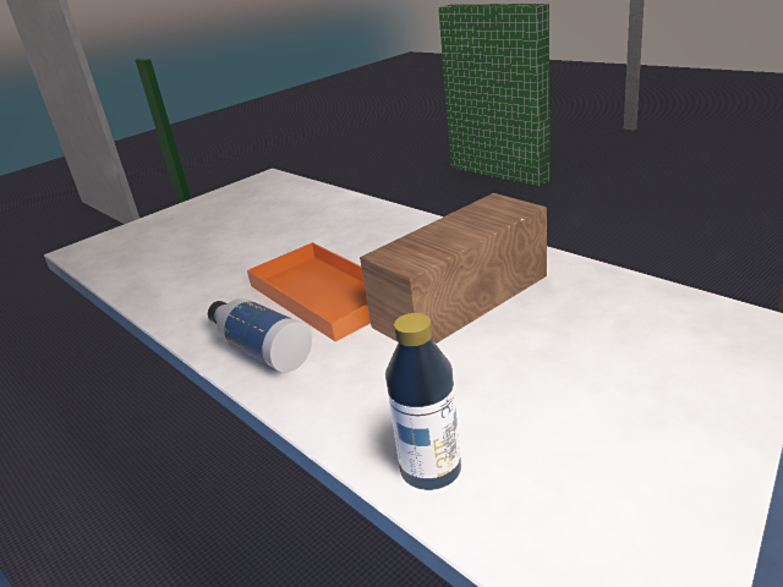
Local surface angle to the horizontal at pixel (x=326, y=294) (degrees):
0
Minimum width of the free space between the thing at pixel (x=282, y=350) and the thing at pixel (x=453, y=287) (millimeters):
83
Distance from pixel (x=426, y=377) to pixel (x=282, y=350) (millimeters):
269
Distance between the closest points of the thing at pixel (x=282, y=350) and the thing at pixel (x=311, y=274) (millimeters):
34
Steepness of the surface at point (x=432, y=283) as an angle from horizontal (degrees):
90
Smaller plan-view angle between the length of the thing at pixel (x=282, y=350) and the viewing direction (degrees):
43
